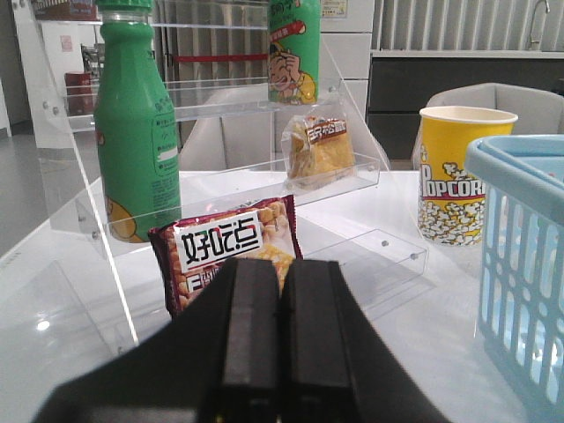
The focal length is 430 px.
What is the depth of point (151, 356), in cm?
7.1
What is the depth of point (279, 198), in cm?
41.6
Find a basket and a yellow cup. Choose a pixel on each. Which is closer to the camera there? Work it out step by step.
Basket: pixel (520, 167), depth ≈ 30.3 cm
Yellow cup: pixel (451, 194), depth ≈ 57.6 cm
Depths: 30.3 < 57.6
Closer to the camera: basket
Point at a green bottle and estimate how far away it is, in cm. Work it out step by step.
Pixel: (134, 114)
Edge pixels: (95, 123), (173, 115)
Size in pixels = √((173 - 95)² + (123 - 115)²) = 78 px
Real size ≈ 6.2 cm
Distance = focal length · real size / size in pixels = 430 · 6.2 / 78 = 34.2 cm
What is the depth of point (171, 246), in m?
0.34
